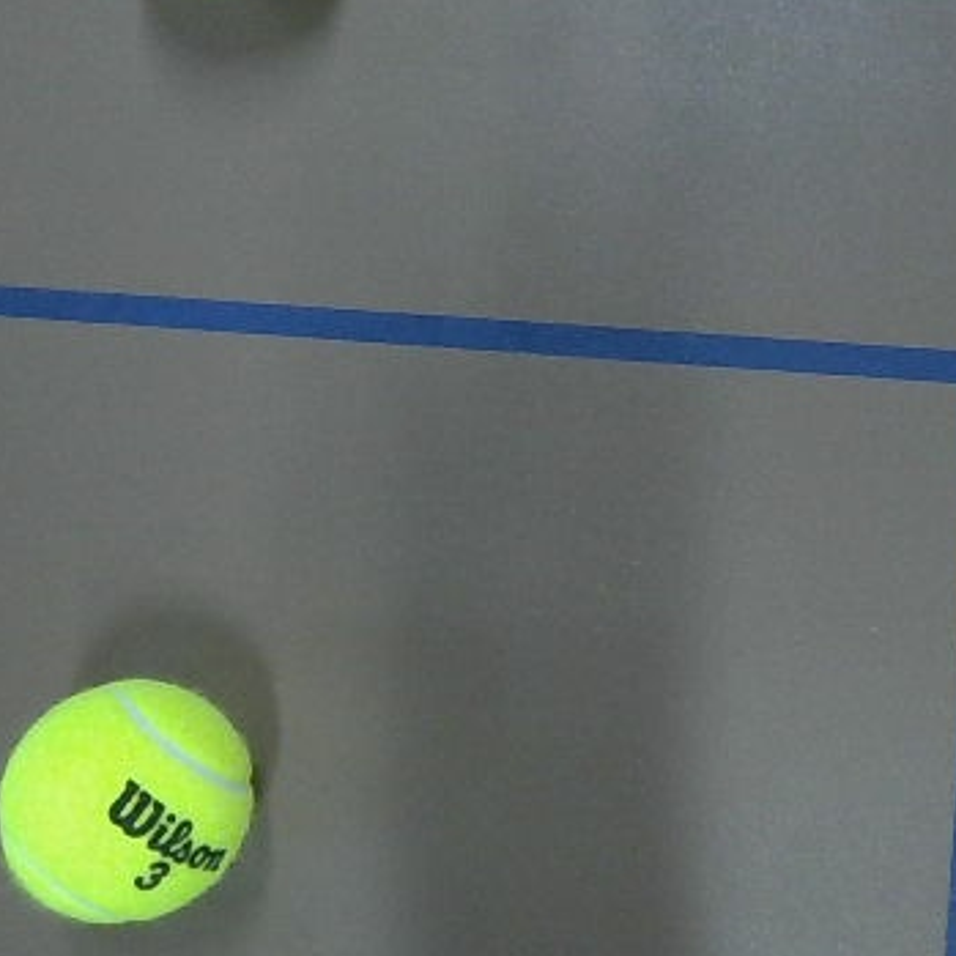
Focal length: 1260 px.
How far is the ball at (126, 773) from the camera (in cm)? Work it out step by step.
True size: about 6.6 cm
Endpoints: (126, 680), (126, 921)
Size in pixels = 921 - 680 = 241 px
Depth = focal length * true size / size in pixels = 1260 * 6.6 / 241 = 34.5 cm
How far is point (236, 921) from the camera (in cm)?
39.9
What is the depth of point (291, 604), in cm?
40.2
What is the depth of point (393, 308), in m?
0.404
